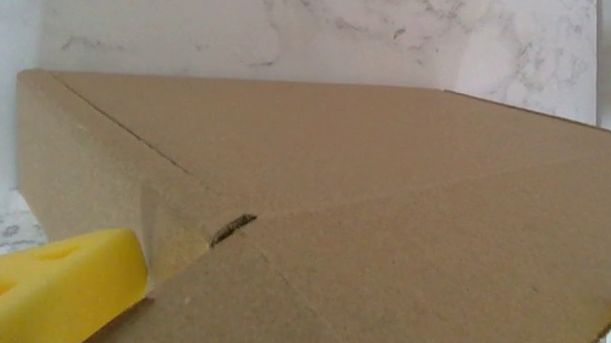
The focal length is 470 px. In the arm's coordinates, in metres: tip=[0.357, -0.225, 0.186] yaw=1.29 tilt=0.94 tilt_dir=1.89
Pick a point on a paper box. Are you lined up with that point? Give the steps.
Paper box: at (390, 221)
Spot straight below the gripper: (381, 257)
Error right in the image ≈ 0.013 m
Error up in the image ≈ 0.003 m
Image right, in the arm's axes = (cos(yaw), sin(yaw)) = (cos(1.29), sin(1.29)) = (0.277, 0.961)
Image up, in the arm's axes = (-sin(yaw), cos(yaw)) = (-0.961, 0.277)
Move = error right · image right + error up · image up = 0.013 · (0.277, 0.961) + 0.003 · (-0.961, 0.277) = (0.001, 0.013) m
New position = tip + move = (0.357, -0.225) + (0.001, 0.013) = (0.358, -0.212) m
Distance to move = √(0.001² + 0.013²) = 0.013 m
Lined up (within 0.02 m)? 0.013 < 0.02, so yes
